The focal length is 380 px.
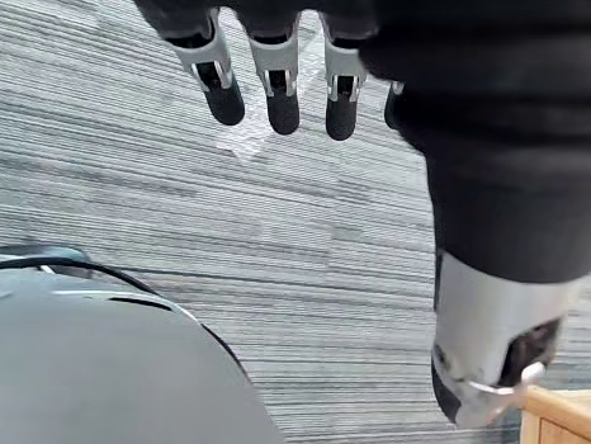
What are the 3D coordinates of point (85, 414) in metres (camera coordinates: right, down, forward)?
(-0.061, 0.057, 0.121)

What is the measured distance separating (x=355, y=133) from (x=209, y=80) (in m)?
0.499

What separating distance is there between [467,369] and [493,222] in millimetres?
42

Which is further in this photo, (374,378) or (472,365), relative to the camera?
(374,378)

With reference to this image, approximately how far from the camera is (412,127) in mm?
65

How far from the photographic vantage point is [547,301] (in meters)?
0.071

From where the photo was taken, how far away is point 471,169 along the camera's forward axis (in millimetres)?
58

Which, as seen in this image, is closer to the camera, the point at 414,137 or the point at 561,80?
the point at 561,80

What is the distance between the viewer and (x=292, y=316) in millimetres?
587

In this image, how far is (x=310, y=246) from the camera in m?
0.597

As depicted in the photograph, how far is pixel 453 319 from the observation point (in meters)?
0.083

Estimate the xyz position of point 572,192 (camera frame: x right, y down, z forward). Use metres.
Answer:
(0.041, -0.004, 0.053)

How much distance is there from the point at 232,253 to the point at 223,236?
27mm

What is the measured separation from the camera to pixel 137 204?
0.531 meters

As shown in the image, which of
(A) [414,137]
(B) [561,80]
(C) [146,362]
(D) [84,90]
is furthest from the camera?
(D) [84,90]

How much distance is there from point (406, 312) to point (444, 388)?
574mm

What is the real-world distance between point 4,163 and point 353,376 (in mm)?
555

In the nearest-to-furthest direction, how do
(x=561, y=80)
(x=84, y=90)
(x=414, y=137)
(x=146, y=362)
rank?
(x=561, y=80), (x=414, y=137), (x=146, y=362), (x=84, y=90)

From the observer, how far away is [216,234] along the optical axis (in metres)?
0.558

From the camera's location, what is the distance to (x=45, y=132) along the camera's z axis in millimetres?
508

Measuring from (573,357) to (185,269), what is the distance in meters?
0.767

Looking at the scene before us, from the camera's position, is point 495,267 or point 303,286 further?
point 303,286

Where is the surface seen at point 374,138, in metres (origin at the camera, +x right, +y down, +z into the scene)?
(0.132, -0.139, 0.630)
